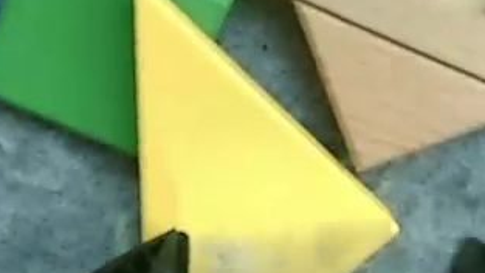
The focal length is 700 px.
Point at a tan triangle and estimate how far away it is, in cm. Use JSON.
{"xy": [395, 96], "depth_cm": 12.3}
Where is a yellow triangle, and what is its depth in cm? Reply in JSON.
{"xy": [233, 197], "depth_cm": 12.2}
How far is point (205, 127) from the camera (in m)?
0.119
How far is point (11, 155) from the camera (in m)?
0.137
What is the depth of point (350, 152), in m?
0.127
